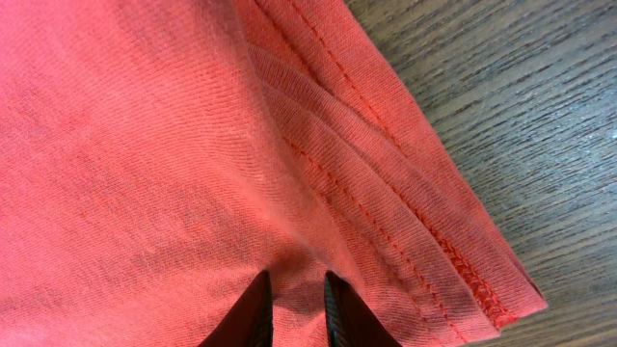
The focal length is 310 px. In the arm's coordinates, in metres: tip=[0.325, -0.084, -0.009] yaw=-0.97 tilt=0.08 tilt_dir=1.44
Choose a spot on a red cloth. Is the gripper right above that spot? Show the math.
Red cloth: at (224, 152)
Where the gripper would land: (305, 287)
Gap right in the image ≈ -0.021 m
Gap up in the image ≈ 0.042 m
Image right, in the arm's axes = (cos(yaw), sin(yaw)) = (cos(-0.97), sin(-0.97)) = (0.565, -0.825)
Image up, in the arm's axes = (-sin(yaw), cos(yaw)) = (0.825, 0.565)
Move = gap right × image right + gap up × image up = -0.021 × (0.565, -0.825) + 0.042 × (0.825, 0.565) = (0.023, 0.041) m
New position = tip + move = (0.325, -0.084) + (0.023, 0.041) = (0.348, -0.043) m
Length of the move = √(0.023² + 0.041²) = 0.047 m
Lined up (within 0.02 m)? 0.047 ≥ 0.02, so no
